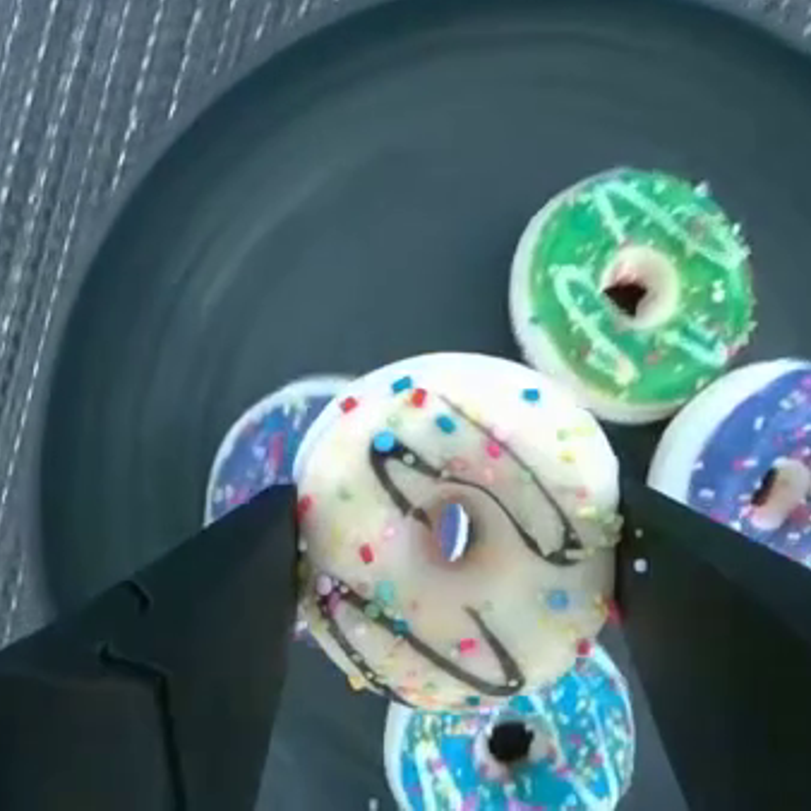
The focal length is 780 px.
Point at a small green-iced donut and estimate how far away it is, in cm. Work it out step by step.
Position in the image: (632, 279)
Edges: (545, 205), (717, 376)
Size in the image = sqrt((717 - 545)**2 + (376 - 205)**2) = 243 px
True size ~ 4.6 cm
Distance from the camera = focal length * true size / size in the image = 780 * 4.6 / 243 = 14.8 cm
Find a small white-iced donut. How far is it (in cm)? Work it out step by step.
Position in the image: (457, 466)
Edges: (452, 353), (465, 705)
Size in the image = sqrt((465 - 452)**2 + (705 - 353)**2) = 352 px
True size ~ 4.6 cm
Distance from the camera = focal length * true size / size in the image = 780 * 4.6 / 352 = 10.2 cm
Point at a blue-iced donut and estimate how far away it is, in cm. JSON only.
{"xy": [771, 459], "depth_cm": 14.4}
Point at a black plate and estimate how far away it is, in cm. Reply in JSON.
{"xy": [313, 233], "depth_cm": 15.2}
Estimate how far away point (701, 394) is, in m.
0.147
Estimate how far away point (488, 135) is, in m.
0.156
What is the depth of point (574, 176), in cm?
15.9
